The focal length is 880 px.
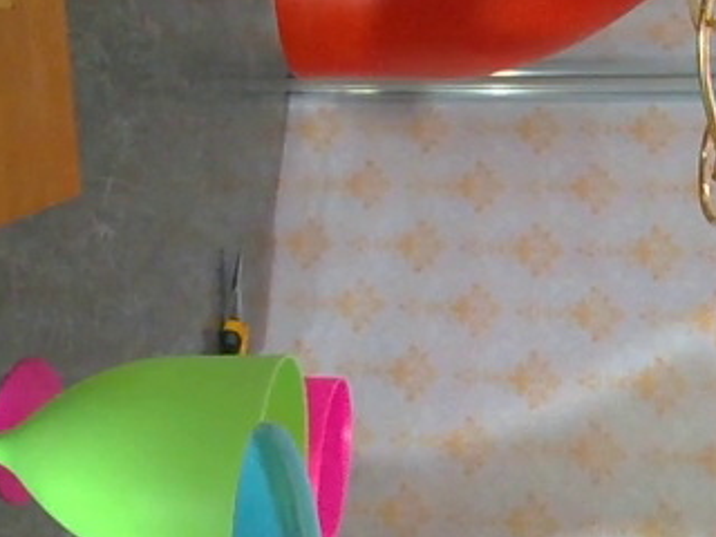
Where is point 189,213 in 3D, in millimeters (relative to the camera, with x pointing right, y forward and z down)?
(-133, 694, -43)

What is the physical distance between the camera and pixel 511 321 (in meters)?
0.925

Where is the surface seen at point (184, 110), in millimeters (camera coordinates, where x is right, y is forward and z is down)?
(-133, 675, -121)

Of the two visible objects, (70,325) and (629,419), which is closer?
(70,325)

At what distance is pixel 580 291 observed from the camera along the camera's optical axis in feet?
3.035

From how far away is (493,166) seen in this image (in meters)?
0.986

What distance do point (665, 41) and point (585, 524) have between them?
0.507 meters

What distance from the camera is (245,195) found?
0.845 m

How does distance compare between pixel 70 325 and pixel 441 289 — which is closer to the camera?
pixel 70 325

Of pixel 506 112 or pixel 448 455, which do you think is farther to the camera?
pixel 506 112

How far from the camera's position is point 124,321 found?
1.892 feet

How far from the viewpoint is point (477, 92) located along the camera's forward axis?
101.4 centimetres

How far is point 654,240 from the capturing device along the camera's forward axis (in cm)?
93.3

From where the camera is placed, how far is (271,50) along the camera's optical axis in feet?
3.023

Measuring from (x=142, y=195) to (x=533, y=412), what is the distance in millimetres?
476

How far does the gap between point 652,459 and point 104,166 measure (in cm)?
60.0

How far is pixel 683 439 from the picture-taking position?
2.823 feet

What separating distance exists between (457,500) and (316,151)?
1.382ft

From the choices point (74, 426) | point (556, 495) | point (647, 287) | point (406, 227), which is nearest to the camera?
point (74, 426)

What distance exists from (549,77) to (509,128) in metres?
0.071

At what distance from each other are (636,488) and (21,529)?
0.602m

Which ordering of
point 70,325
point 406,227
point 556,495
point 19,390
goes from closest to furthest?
point 19,390
point 70,325
point 556,495
point 406,227

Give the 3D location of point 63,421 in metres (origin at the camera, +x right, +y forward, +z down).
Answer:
(-0.106, 0.315, 0.056)
